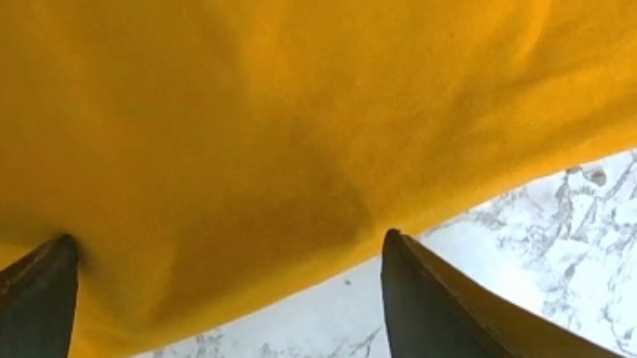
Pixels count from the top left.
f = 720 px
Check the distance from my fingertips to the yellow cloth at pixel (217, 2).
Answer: roughly 0.052 meters
